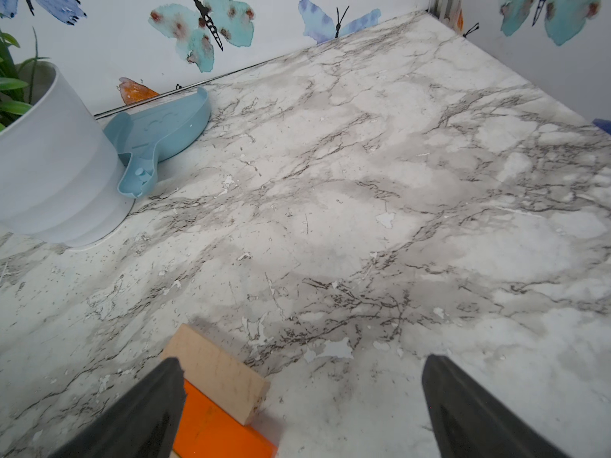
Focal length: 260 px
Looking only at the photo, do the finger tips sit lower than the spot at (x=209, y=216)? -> Yes
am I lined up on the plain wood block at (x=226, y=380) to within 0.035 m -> No
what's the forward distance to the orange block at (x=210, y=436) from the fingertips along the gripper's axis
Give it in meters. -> 0.021 m
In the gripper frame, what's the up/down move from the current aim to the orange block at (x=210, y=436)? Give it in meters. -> Down 0.083 m
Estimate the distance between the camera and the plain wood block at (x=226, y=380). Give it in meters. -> 0.165 m
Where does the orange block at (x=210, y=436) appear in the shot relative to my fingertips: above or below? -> Below
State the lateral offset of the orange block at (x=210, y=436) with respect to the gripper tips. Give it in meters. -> Left 0.052 m
